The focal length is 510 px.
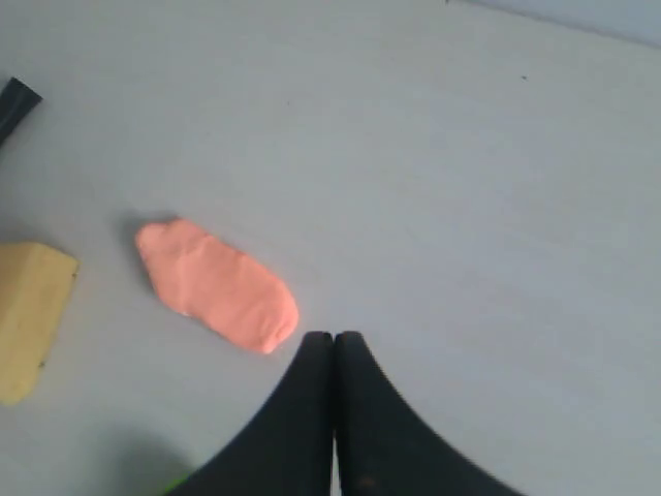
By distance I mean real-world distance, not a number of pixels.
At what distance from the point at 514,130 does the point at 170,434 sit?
8.63 inches

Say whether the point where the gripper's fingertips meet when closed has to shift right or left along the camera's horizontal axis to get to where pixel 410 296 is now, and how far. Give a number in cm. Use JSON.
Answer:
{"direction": "right", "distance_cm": 3.7}

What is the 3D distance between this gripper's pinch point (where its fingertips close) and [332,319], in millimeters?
121

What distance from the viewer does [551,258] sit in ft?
0.772

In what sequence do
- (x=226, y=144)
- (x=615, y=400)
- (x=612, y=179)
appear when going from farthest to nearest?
(x=226, y=144), (x=612, y=179), (x=615, y=400)

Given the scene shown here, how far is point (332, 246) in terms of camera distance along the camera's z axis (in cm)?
25.0

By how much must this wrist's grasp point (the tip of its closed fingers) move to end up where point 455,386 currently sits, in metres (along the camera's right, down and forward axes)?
(0.055, 0.037, 0.106)

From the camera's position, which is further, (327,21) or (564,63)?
(327,21)

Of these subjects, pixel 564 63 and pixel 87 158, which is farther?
pixel 87 158

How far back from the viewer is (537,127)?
25.3cm

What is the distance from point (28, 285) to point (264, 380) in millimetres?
115

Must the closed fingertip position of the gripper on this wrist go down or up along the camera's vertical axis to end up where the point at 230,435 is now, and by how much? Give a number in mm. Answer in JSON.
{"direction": "down", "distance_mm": 61}

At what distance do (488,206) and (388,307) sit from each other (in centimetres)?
6.8

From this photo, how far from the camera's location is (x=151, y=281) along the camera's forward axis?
0.846 ft

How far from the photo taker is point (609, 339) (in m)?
0.223

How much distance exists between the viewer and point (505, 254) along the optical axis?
238mm

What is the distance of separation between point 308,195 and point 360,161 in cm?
3.2

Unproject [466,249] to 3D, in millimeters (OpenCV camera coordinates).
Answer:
(65, 10, 242)

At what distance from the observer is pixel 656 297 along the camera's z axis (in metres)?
0.225

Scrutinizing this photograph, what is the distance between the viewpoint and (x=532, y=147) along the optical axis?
0.251 meters

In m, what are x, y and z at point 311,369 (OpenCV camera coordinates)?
(-0.003, 0.027, 0.096)

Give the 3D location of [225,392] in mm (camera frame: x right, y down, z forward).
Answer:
(-48, 77, 238)

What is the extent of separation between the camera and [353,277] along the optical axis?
0.804ft

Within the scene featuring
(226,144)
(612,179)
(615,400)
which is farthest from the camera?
(226,144)

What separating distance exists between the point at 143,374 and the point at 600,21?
280 mm

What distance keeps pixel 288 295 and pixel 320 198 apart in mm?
52

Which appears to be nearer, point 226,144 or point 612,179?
point 612,179
